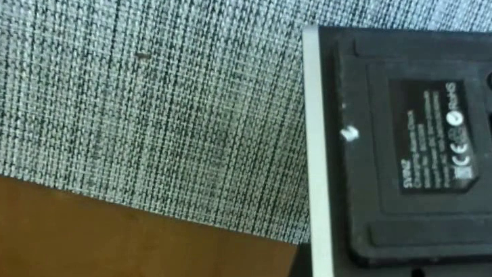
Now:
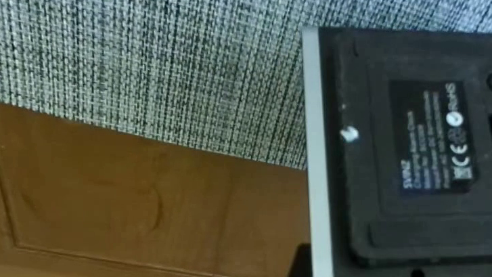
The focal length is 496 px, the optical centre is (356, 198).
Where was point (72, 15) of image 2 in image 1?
[78, 86]
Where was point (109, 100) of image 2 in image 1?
[101, 169]
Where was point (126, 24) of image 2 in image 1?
[127, 93]
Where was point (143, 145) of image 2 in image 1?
[129, 222]
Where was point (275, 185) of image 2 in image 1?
[260, 264]
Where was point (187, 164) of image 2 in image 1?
[173, 242]
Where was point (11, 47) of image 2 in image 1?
[15, 117]
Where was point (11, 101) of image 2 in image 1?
[4, 171]
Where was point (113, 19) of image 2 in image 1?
[115, 89]
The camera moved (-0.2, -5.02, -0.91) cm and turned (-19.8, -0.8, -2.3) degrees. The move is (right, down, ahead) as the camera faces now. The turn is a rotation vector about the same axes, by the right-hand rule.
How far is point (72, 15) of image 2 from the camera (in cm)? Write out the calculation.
Match in image 1: (78, 86)
Lens distortion: small
With the camera's turn undone = (78, 86) rotated by (19.8, 0.8, 2.3) degrees = (53, -130)
Shift in y = -130 - 15 = -145 px
Pixels from centre = -130 - 198 = -328 px
Depth = (focal length × move down - pixels from centre × move ahead) / shift = (496 × (-5.02) - (-328) × (-0.91)) / (-145) = (-2489.92 - 298.48) / (-145) = -2788.4 / (-145) = 19.2 cm
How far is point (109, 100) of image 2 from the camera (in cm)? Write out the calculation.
Match in image 1: (101, 169)
Lens distortion: small
With the camera's turn undone = (101, 169) rotated by (19.8, 0.8, 2.3) degrees = (93, -25)
Shift in y = -25 - 100 = -125 px
Pixels from centre = -25 - 198 = -223 px
Depth = (focal length × move down - pixels from centre × move ahead) / shift = (496 × (-5.02) - (-223) × (-0.91)) / (-125) = (-2489.92 - 202.93) / (-125) = -2692.85 / (-125) = 21.5 cm
